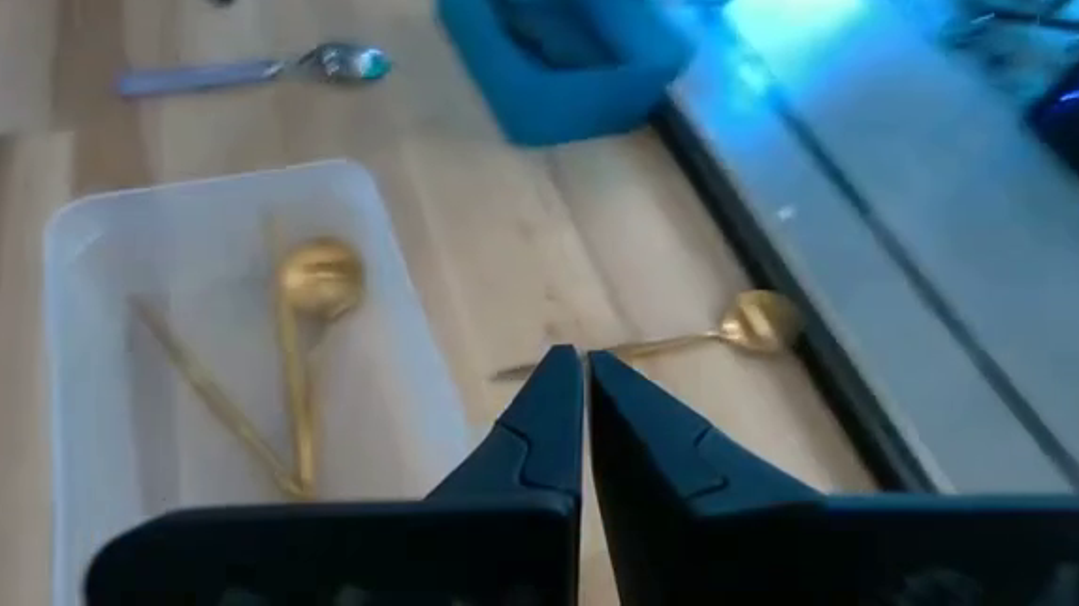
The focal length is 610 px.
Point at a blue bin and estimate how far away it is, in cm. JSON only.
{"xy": [558, 106], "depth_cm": 38.3}
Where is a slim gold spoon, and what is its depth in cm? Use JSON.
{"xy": [759, 326], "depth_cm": 34.9}
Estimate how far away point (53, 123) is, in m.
0.341
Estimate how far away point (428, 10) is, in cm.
48.1
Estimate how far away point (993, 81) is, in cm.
251.7
